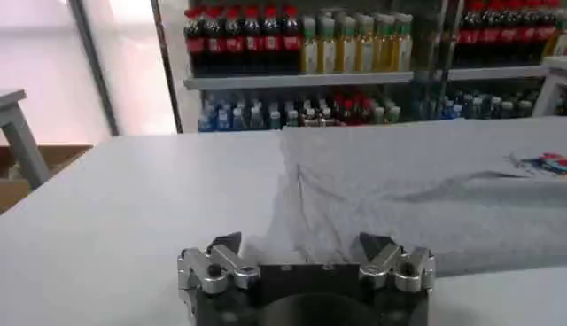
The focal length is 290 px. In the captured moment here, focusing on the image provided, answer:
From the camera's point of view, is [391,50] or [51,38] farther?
[51,38]

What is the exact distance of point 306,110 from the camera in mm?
1240

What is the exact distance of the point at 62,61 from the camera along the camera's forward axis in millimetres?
1657

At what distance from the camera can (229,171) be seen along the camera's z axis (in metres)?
0.33

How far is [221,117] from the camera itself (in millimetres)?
1201

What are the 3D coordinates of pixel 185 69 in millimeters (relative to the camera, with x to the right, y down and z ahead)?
(-378, -372, 1115)

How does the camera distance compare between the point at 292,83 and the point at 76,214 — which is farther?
the point at 292,83

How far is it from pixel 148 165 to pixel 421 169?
319mm

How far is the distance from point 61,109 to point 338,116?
66.86 inches

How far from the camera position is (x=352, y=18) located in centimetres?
108.8

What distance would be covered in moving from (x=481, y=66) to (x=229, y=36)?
983 mm

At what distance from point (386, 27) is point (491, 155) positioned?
35.29 inches

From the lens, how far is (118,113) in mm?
1788

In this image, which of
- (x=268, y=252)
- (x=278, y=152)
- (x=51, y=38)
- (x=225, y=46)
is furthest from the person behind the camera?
(x=51, y=38)

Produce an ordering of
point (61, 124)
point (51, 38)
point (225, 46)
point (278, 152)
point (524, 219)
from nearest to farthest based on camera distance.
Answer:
point (524, 219) → point (278, 152) → point (225, 46) → point (51, 38) → point (61, 124)

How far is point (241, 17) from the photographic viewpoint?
1.08m

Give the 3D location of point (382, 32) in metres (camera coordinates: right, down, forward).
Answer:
(0.371, -0.510, 1.102)

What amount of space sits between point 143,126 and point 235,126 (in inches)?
36.56

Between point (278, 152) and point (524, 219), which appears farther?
point (278, 152)

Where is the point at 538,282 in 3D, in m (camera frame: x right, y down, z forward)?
(0.168, 0.076, 0.192)

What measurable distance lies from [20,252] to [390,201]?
31.1 centimetres

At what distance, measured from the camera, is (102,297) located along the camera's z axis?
189 mm

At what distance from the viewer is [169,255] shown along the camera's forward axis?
0.725 ft
